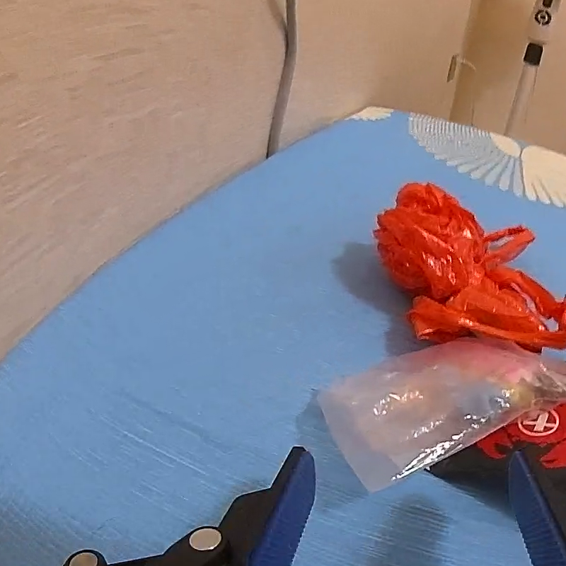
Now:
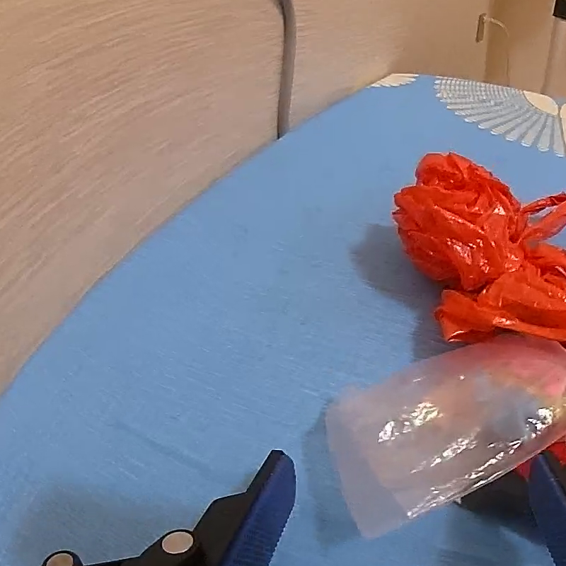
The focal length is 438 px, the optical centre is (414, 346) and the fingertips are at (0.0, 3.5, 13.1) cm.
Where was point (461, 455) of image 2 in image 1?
[437, 426]
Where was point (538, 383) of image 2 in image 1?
[498, 374]
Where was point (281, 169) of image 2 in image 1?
[269, 187]
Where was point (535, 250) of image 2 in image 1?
[494, 269]
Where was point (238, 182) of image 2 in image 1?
[230, 194]
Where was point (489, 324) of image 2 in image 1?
[455, 324]
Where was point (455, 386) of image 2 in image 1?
[429, 373]
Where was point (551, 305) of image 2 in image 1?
[507, 311]
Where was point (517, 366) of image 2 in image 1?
[480, 360]
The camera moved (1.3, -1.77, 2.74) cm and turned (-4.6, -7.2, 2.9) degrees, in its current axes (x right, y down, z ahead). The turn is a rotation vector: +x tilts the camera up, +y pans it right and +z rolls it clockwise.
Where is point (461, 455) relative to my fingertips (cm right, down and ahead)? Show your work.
Same point in image 1: (437, 426)
Lens distortion: small
Corrected for the turn = (437, 426) rotated by (4.6, 7.2, -2.9) degrees = (495, 388)
Shift in y = 388 - 455 = -67 px
Pixels from centre = 388 - 346 = 42 px
Depth = (focal length * move down - pixels from centre * move ahead) / shift = (438 * (-1.77) - 42 * 2.74) / (-67) = (-775.26 - 115.08) / (-67) = -890.34 / (-67) = 13.3 cm
Right of the camera = (x - centre x) * depth / focal length = (461 - 414) * 13.3 / 438 = 1.4 cm
Down from the camera = (y - centre y) * depth / focal length = (455 - 346) * 13.3 / 438 = 3.3 cm
Offset = (right, down, depth) - fingertips = (1.4, 3.3, 13.3) - (0.0, 3.5, 13.1) = (1.4, -0.2, 0.2) cm
Between the fingers? yes
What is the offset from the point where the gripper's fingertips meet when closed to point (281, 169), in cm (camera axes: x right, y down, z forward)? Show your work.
Same point in image 1: (269, 187)
Lens distortion: too large to triangulate
Depth by eye: about 25.3 cm
Right of the camera: about -8.4 cm
Down from the camera: about -11.2 cm
Offset = (right, down, depth) - fingertips = (-8.4, -11.2, 25.3) - (0.0, 3.5, 13.1) = (-8.4, -14.7, 12.2) cm
Between the fingers? no
